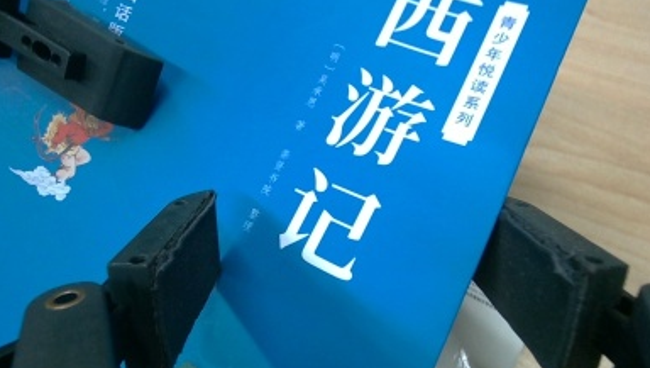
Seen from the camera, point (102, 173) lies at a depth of 11.6 centimetres.
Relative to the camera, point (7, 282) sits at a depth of 10.1 centimetres.
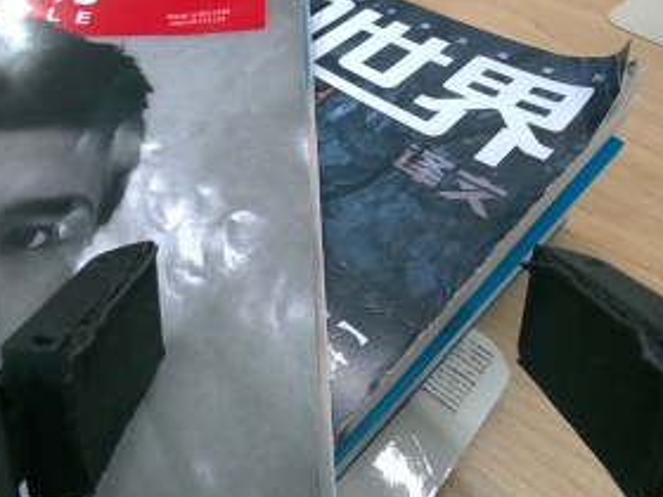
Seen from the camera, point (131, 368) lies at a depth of 7.6 centimetres.
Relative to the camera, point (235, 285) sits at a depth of 9.6 centimetres.
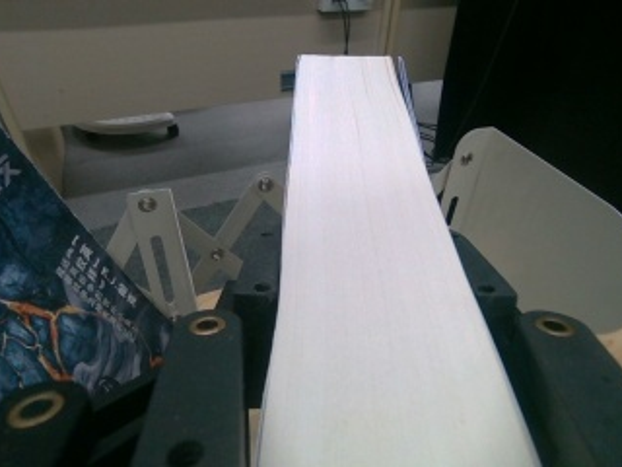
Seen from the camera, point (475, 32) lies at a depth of 124.6 centimetres.
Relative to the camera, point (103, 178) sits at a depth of 161.5 centimetres.
